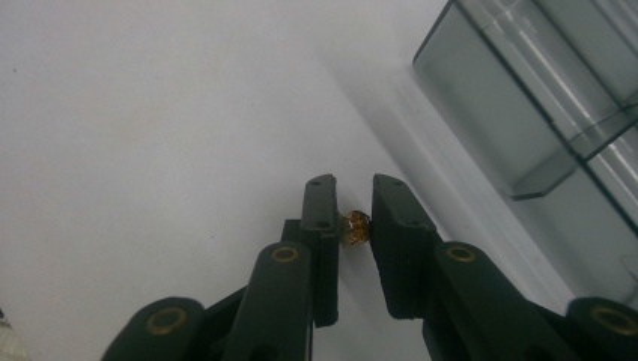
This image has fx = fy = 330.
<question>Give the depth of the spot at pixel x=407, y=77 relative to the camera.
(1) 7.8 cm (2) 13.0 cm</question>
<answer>(2) 13.0 cm</answer>
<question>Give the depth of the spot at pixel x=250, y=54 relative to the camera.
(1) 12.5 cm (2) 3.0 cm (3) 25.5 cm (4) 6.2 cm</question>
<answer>(1) 12.5 cm</answer>
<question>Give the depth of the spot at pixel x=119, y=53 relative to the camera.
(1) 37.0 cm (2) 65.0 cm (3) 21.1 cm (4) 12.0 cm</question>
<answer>(4) 12.0 cm</answer>
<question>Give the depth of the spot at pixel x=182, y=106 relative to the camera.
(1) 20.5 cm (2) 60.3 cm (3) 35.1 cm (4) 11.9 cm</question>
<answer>(4) 11.9 cm</answer>
